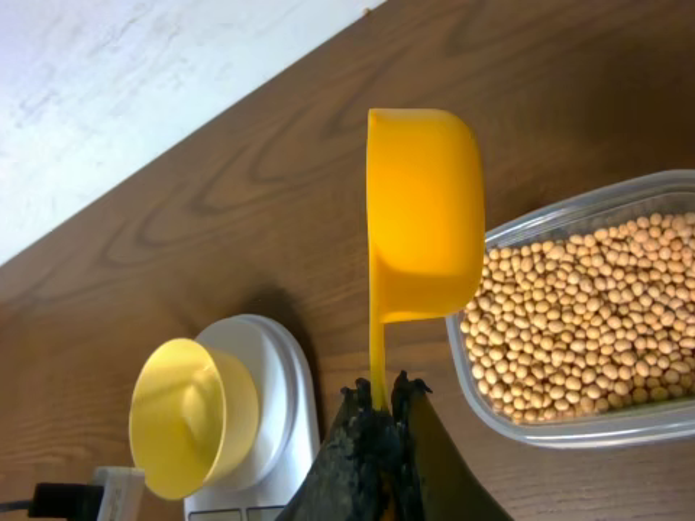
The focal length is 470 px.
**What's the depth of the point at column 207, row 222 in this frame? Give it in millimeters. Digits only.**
532

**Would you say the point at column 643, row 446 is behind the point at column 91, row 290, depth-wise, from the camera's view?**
no

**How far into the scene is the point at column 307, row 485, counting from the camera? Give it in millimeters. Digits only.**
65

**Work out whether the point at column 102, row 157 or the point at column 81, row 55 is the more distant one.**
point at column 102, row 157

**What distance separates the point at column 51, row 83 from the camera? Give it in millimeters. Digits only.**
492

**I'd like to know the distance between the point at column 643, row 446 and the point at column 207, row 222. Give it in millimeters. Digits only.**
450

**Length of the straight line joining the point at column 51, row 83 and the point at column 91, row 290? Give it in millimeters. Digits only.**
273

